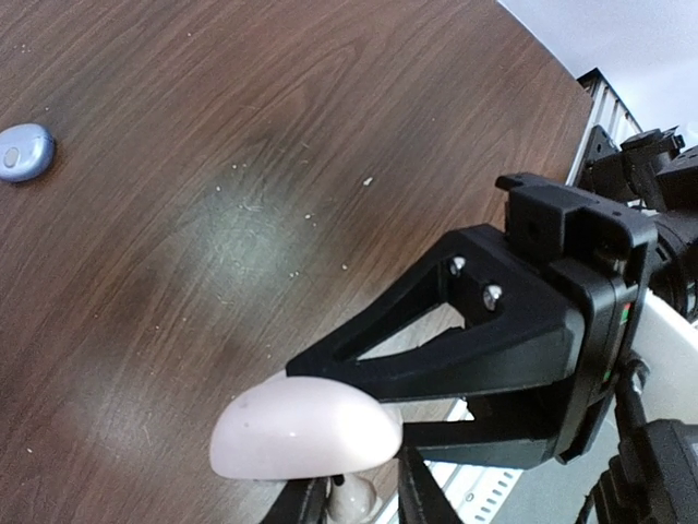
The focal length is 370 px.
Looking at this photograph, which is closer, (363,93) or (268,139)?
(268,139)

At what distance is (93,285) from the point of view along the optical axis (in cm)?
23.4

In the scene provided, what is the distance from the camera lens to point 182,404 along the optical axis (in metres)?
0.25

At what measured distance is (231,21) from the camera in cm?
28.2

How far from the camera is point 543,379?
8.5cm

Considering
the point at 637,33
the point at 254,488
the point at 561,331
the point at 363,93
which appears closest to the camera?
the point at 561,331

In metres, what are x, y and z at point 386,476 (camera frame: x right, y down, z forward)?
(0.025, 0.180, 0.290)

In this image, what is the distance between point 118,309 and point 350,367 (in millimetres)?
229

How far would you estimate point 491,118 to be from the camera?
0.36 meters

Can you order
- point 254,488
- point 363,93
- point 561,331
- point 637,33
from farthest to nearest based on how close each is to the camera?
point 637,33 → point 363,93 → point 254,488 → point 561,331

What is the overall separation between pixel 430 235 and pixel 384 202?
51 mm

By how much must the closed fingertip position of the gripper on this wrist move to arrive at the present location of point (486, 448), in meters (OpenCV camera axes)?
(0.038, 0.000, 0.006)

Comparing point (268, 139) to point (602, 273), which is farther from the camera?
point (268, 139)

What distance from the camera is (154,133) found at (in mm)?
256

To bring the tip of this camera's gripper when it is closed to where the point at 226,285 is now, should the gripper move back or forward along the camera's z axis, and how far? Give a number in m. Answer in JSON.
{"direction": "forward", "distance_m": 0.173}

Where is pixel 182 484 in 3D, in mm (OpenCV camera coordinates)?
(-141, 170, 239)

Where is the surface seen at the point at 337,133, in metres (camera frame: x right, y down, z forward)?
(-0.018, -0.120, 0.303)

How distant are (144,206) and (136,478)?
0.718 feet

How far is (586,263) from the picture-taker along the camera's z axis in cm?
8.7

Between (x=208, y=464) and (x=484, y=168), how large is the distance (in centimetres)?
37.0

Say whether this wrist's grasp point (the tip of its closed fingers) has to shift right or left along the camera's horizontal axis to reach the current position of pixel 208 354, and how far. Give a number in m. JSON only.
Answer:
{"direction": "left", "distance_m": 0.114}

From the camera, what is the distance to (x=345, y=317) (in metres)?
0.29

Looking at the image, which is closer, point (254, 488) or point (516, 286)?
point (516, 286)

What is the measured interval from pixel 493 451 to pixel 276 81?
0.32 m

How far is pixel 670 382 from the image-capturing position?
0.07m

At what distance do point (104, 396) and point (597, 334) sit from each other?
0.31 metres

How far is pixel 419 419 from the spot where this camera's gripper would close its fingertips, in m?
0.23
